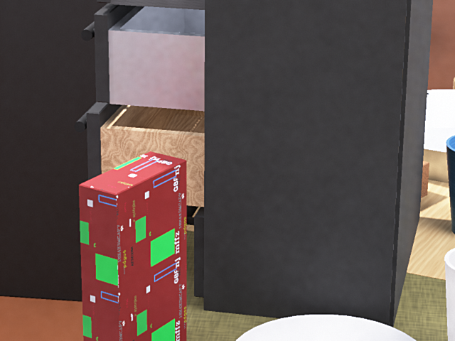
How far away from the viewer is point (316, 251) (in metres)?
1.24

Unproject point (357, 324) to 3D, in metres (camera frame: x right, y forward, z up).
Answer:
(0.113, 1.233, -0.134)

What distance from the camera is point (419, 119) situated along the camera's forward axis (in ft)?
4.49

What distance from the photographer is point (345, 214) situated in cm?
122.2

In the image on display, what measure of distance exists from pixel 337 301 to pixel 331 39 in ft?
0.79

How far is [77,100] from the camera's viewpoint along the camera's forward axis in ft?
8.44

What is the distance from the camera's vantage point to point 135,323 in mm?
1139

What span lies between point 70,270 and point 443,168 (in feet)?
4.13

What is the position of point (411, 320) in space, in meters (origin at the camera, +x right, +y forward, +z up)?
(0.165, 1.269, -0.135)

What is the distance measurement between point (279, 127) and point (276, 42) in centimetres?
7.4

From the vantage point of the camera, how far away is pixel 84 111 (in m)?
2.58

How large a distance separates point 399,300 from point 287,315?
0.11 meters

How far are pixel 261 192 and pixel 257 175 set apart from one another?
1.7cm

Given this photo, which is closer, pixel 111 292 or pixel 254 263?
pixel 111 292

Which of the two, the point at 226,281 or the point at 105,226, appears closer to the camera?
the point at 105,226

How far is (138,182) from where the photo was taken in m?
1.10

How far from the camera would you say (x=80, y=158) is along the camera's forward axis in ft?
8.57

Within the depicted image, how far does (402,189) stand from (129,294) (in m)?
0.26

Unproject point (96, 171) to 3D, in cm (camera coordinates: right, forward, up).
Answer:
(-11.8, 127.0, -0.1)

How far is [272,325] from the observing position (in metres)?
1.23
